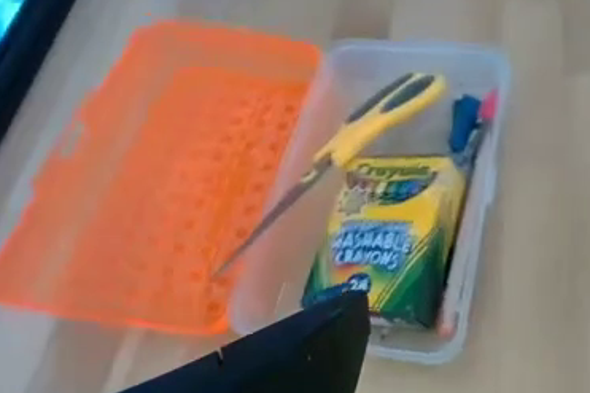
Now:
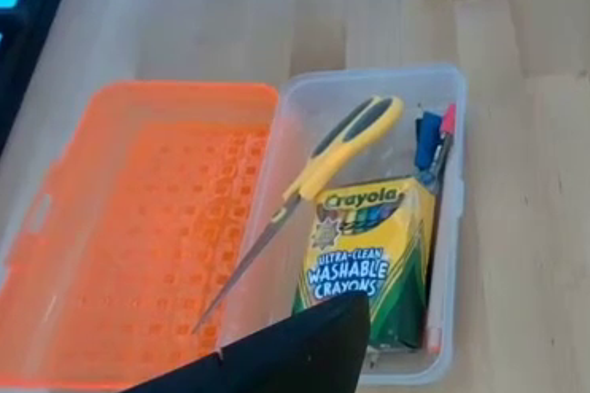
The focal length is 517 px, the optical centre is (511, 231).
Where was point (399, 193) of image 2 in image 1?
[432, 171]
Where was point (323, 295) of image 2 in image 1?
[343, 262]
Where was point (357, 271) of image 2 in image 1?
[380, 242]
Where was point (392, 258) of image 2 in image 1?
[417, 234]
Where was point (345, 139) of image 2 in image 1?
[383, 109]
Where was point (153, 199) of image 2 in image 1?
[182, 142]
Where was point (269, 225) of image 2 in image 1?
[297, 185]
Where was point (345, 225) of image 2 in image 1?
[374, 195]
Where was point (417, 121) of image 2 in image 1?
[456, 102]
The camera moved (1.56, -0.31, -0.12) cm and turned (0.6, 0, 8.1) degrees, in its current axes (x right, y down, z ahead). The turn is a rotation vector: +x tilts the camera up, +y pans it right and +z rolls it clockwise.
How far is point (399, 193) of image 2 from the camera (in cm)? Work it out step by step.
Same point in image 1: (432, 171)
Lens distortion: small
With the camera's turn undone = (432, 171) rotated by (-0.6, 0, -8.1) degrees = (425, 188)
Shift in x = 425 - 399 = 26 px
Pixels from centre = 425 - 511 = -86 px
Depth = (focal length · move right - pixels from centre · move ahead) / shift = (517 · 1.56 - (-86) · (-0.12)) / 26 = (806.52 - 10.32) / 26 = 796.2 / 26 = 30.6 cm
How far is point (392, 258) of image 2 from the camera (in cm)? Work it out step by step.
Same point in image 1: (417, 234)
Lens distortion: small
With the camera's turn undone = (417, 234) rotated by (-0.6, 0, -8.1) degrees = (419, 253)
Shift in x = 419 - 392 = 27 px
Pixels from centre = 419 - 511 = -92 px
Depth = (focal length · move right - pixels from centre · move ahead) / shift = (517 · 1.56 - (-92) · (-0.12)) / 27 = (806.52 - 11.04) / 27 = 795.48 / 27 = 29.5 cm
